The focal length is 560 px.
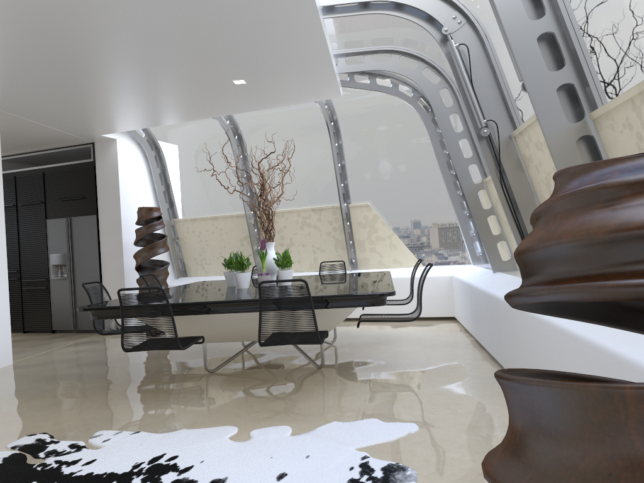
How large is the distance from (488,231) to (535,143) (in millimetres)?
2179

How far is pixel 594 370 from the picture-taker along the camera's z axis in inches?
98.9

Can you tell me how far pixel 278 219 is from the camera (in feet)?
28.7

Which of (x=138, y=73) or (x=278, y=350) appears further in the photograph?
(x=278, y=350)

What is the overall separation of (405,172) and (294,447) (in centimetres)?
547

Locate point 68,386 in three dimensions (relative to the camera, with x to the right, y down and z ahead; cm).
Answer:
(-228, 130, 502)

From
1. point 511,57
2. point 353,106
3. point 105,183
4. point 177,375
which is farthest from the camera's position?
point 105,183

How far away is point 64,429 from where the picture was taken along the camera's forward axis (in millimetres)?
3744

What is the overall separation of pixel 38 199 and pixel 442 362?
7.00 m

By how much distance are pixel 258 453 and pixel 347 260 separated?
5.65m

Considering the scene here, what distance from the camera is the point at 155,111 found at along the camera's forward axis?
6.84 meters

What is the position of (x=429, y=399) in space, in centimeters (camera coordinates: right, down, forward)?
(75, 111, 392)

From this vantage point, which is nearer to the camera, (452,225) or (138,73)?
(138,73)

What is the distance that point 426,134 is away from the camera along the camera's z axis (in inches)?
304

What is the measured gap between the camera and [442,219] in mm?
7997

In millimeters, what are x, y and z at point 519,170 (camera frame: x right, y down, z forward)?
(1566, -560, 4416)

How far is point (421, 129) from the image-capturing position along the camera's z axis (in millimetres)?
7719

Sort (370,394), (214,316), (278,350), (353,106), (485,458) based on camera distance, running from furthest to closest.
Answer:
(353,106), (278,350), (214,316), (370,394), (485,458)

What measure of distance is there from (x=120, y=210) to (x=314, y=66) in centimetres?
424

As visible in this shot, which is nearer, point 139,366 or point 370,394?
point 370,394

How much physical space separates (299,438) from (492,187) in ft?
11.6

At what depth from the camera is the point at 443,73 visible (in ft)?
19.8

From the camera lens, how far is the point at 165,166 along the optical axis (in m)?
9.18
